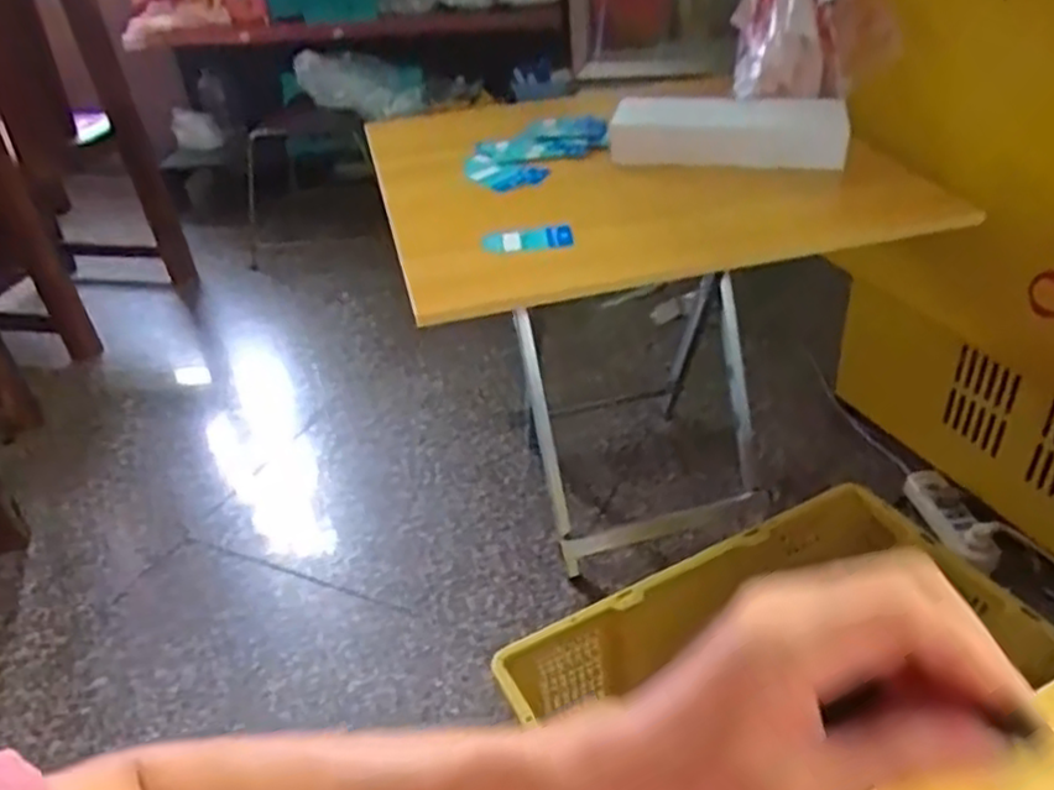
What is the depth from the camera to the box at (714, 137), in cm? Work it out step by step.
Opposite edges: (608, 130), (850, 134)
Physical span across the view ≈ 31.5 cm
Span in pixels = √((850 - 608)² + (134 - 130)²) = 242 px
Focal length ≈ 810 px
Distance = focal length × physical span / span in pixels = 810 × 31.5 / 242 = 105.4 cm
